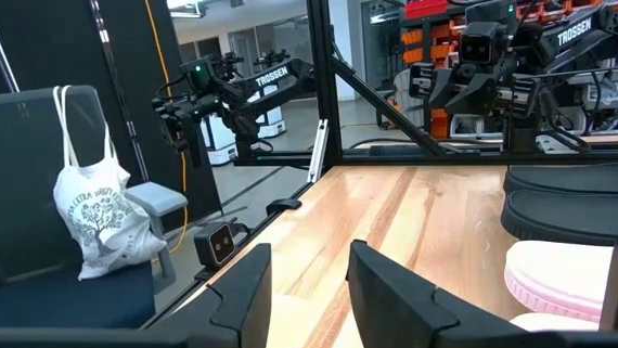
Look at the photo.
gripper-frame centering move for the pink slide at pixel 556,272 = right by 19.1 cm; down by 8.2 cm
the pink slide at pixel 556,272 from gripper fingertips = 23.8 cm
